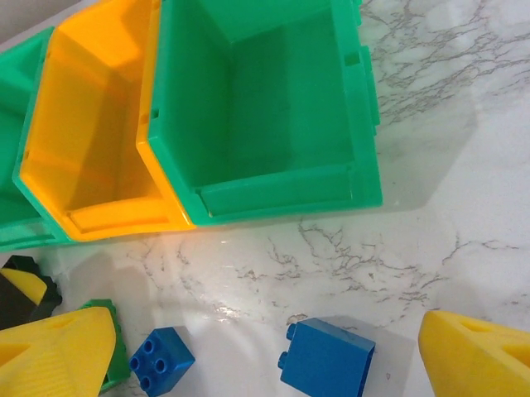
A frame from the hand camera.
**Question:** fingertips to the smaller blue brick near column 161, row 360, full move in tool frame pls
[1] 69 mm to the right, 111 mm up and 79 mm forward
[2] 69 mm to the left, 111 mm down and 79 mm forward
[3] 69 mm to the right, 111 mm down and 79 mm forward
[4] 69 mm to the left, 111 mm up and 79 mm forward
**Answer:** [2]

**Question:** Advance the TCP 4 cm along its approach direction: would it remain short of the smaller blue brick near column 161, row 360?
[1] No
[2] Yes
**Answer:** [2]

